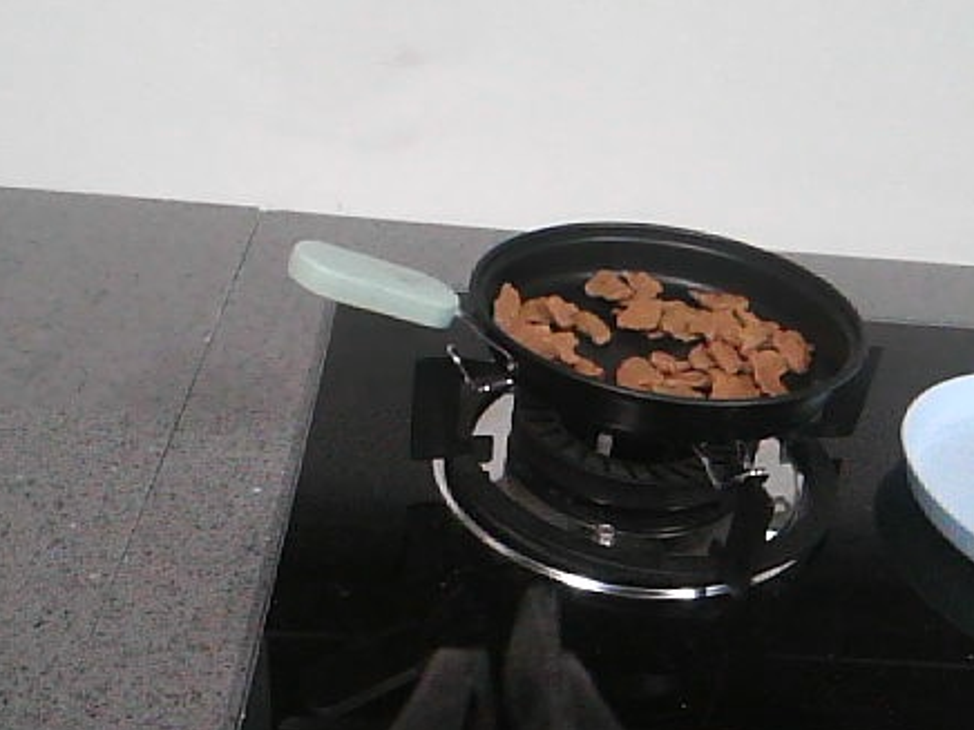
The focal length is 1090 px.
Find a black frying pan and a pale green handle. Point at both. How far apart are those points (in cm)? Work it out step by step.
Black frying pan: pixel (555, 260), depth ≈ 50.3 cm
Pale green handle: pixel (351, 277), depth ≈ 37.9 cm
Difference across the image ≈ 8.1 cm
Depth difference = 50.3 − 37.9 = 12.4 cm
Total distance = √(difference across the image² + depth difference²) = √(8.1² + 12.4²) = 14.8 cm
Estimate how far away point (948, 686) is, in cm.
41.2
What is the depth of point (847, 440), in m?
0.55
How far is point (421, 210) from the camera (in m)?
0.71
